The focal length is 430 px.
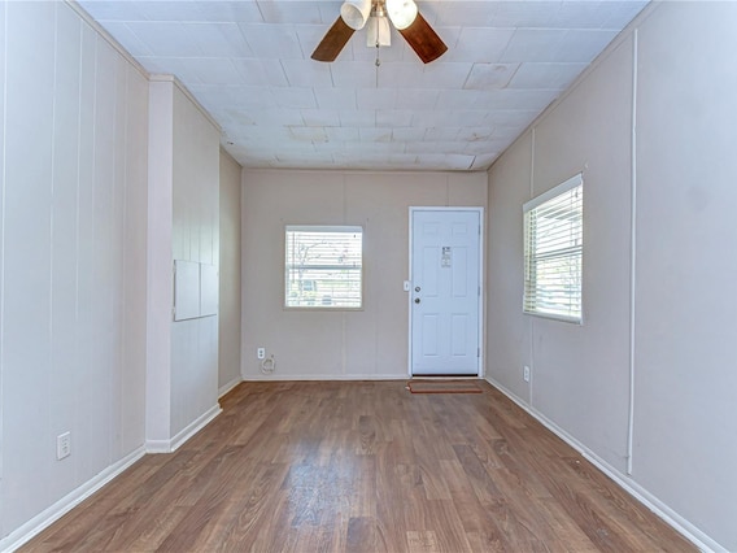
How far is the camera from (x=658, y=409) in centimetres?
206

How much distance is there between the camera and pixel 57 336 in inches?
84.0

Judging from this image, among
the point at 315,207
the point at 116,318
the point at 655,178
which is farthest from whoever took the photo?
the point at 315,207

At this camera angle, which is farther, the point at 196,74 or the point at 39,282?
the point at 196,74

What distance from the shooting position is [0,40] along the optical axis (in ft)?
5.92

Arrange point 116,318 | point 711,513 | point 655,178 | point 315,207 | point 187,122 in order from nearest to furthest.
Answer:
point 711,513 < point 655,178 < point 116,318 < point 187,122 < point 315,207

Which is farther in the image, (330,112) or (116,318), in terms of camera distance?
(330,112)

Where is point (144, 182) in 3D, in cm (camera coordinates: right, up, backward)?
(-151, 63, -293)

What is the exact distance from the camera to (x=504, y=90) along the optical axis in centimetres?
308

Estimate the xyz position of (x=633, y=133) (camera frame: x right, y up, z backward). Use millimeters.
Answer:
(1450, 782, -2277)

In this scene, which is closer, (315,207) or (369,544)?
(369,544)

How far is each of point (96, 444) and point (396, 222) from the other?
377 centimetres

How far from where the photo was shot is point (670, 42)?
6.56 feet

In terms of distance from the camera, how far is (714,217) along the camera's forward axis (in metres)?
1.73

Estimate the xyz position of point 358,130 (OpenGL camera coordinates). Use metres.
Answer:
(-0.08, 1.34, -3.92)

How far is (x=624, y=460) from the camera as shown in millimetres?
2333

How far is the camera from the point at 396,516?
6.82ft

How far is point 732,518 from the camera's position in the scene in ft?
5.32

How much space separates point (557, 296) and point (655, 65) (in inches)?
67.2

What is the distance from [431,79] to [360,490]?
2.66 meters

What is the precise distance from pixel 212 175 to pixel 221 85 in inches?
34.5

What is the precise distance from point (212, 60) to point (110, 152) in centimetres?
86

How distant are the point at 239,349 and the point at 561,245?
377cm
